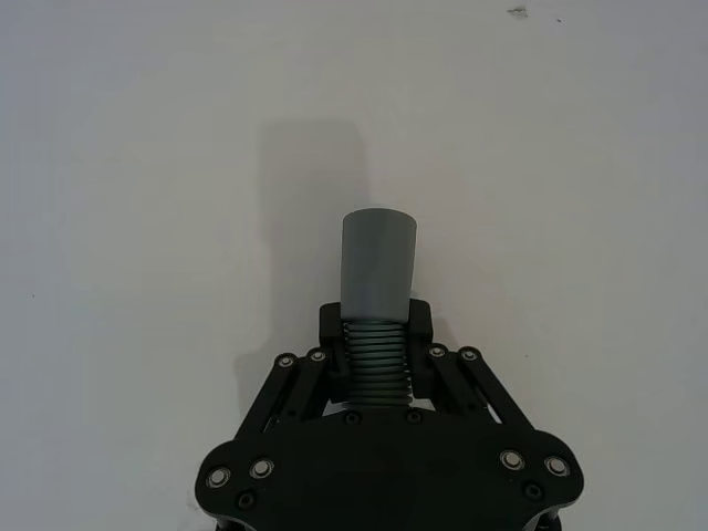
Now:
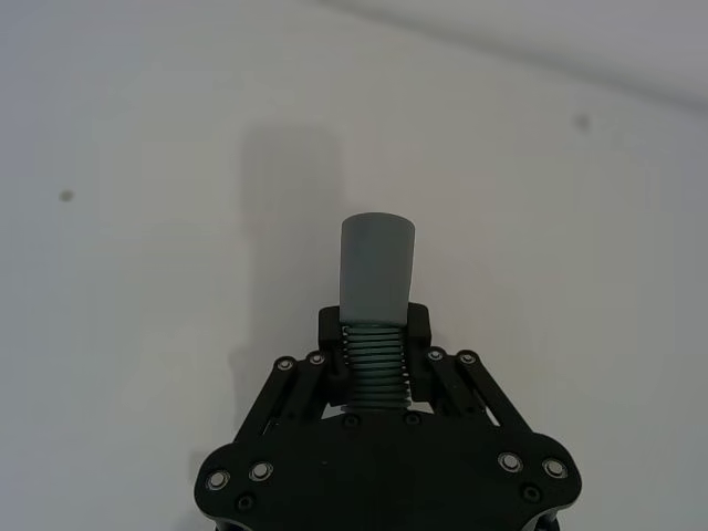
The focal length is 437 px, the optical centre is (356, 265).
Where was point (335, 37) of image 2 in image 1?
out of view
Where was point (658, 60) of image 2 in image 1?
out of view
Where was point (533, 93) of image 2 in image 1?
out of view
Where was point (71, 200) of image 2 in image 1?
out of view
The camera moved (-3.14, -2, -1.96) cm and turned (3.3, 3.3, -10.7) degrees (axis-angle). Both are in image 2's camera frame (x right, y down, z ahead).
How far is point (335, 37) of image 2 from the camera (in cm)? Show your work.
Same point in image 1: out of view, so can't triangulate
Estimated depth ≈ 22.9 cm
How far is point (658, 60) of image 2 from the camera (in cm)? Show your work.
Same point in image 1: out of view, so can't triangulate
Estimated depth ≈ 22.3 cm
